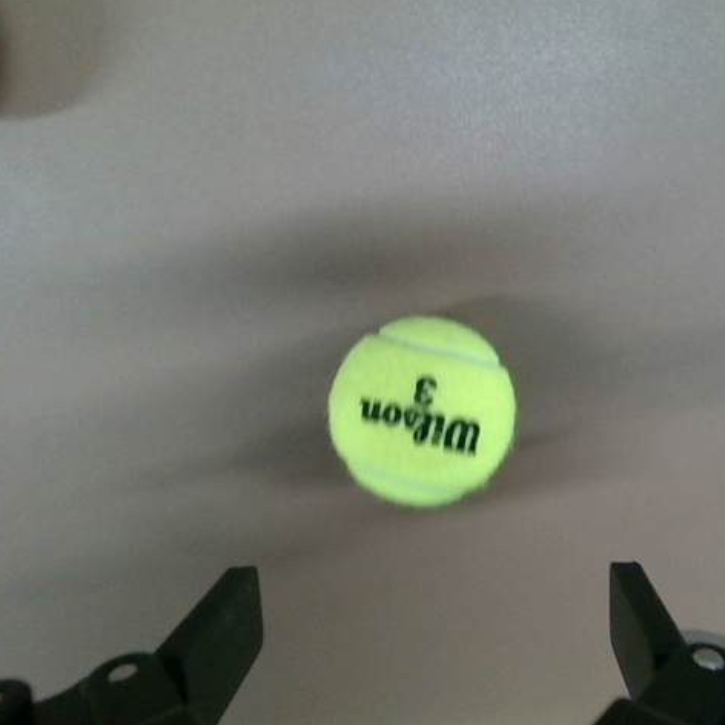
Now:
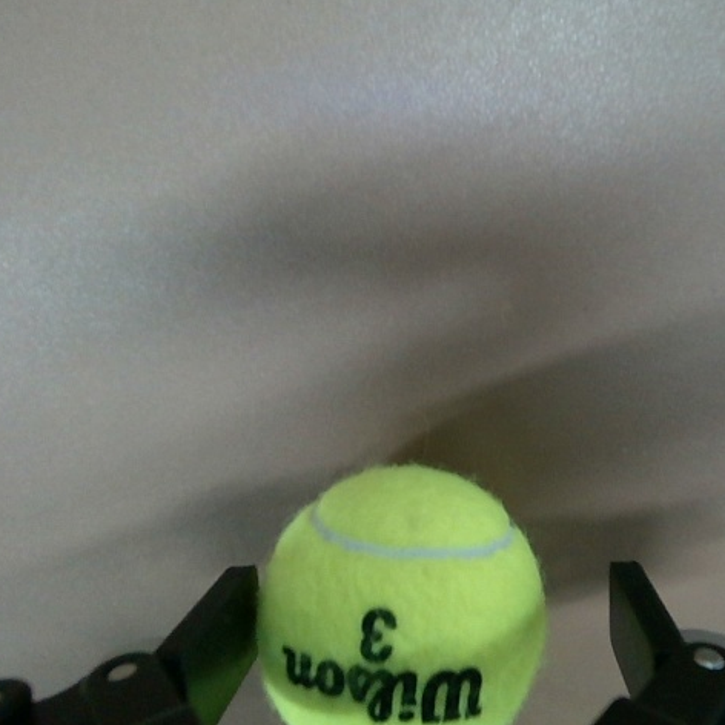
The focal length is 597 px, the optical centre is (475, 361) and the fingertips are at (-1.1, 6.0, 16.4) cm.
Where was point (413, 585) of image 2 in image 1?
[447, 369]
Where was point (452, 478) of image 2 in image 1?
[466, 328]
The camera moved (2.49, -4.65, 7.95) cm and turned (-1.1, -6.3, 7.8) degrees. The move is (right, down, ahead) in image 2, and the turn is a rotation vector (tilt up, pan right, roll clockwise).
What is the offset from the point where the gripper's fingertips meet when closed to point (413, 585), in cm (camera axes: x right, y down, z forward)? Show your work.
In image 1: (447, 369)
Lens distortion: small
With the camera's turn undone = (447, 369) rotated by (1.1, 6.3, -7.8) degrees = (513, 357)
Disparity in y = 357 - 585 = -228 px
Pixels from centre = 357 - 361 = -4 px
Depth = (focal length * move down - pixels from centre * move ahead) / disparity = (597 * (-4.65) - (-4) * 7.95) / (-228) = (-2776.05 - (-31.8)) / (-228) = -2744.25 / (-228) = 12.0 cm
Right of the camera = (x - centre x) * depth / focal length = (413 - 475) * 12.0 / 597 = -1.2 cm
Down from the camera = (y - centre y) * depth / focal length = (585 - 361) * 12.0 / 597 = 4.5 cm
From the fingertips = (right, down, depth) - fingertips = (-1.2, 4.5, 12.0) - (-1.1, 6.0, 16.4) = (-0.1, -1.5, -4.4) cm
If I closed now, would that point be between the fingertips? no
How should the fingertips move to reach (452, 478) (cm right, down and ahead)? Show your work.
In image 1: (466, 328)
Lens distortion: small
With the camera's turn undone = (466, 328) rotated by (1.1, 6.3, -7.8) degrees = (526, 313)
Disparity in y = 313 - 478 = -165 px
Pixels from centre = 313 - 361 = -48 px
Depth = (focal length * move down - pixels from centre * move ahead) / disparity = (597 * (-4.65) - (-48) * 7.95) / (-165) = (-2776.05 - (-381.6)) / (-165) = -2394.45 / (-165) = 14.5 cm
Right of the camera = (x - centre x) * depth / focal length = (452 - 475) * 14.5 / 597 = -0.6 cm
Down from the camera = (y - centre y) * depth / focal length = (478 - 361) * 14.5 / 597 = 2.8 cm
From the fingertips = (right, down, depth) - fingertips = (-0.6, 2.8, 14.5) - (-1.1, 6.0, 16.4) = (0.5, -3.2, -1.9) cm
If I closed now, would that point be between the fingertips? no
